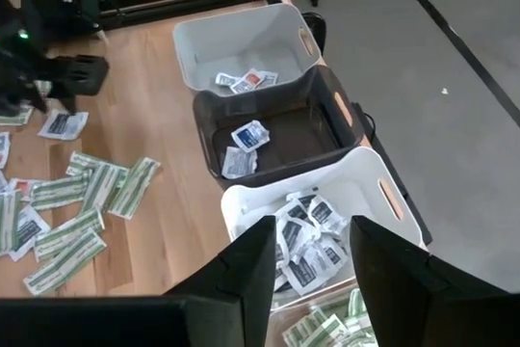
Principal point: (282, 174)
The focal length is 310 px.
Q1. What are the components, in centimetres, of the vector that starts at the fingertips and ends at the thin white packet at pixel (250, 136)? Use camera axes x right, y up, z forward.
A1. (-6.5, 7.2, 35.1)

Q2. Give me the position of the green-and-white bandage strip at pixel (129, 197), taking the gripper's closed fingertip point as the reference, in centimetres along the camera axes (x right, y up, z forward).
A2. (-22.4, -1.4, 30.8)

